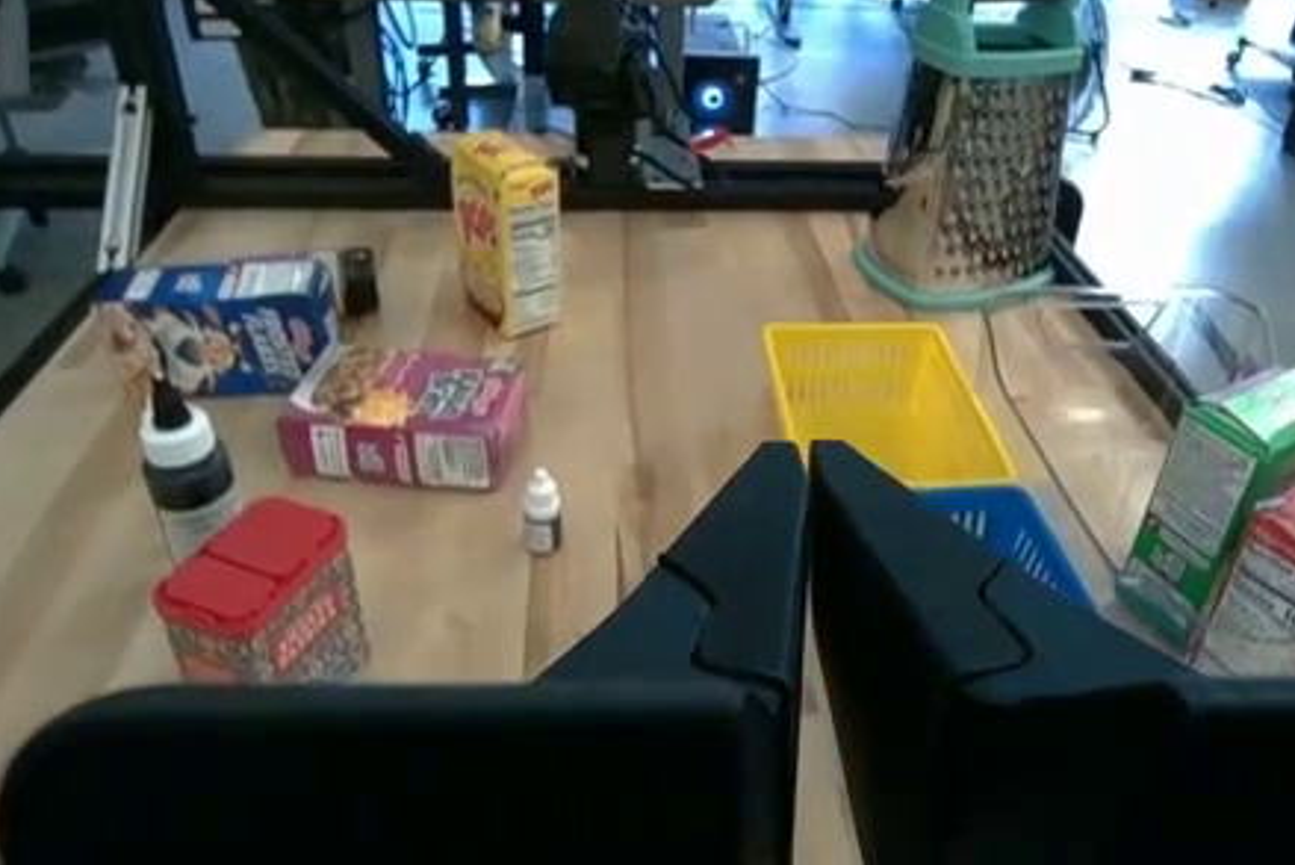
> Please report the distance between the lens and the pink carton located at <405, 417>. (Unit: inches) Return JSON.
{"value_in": 20.3}
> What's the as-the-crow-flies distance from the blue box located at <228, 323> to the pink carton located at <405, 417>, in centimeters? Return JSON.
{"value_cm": 13.7}
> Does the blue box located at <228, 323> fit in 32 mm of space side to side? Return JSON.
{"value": false}
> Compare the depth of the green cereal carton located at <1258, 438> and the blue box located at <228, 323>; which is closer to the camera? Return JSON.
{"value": "green cereal carton"}
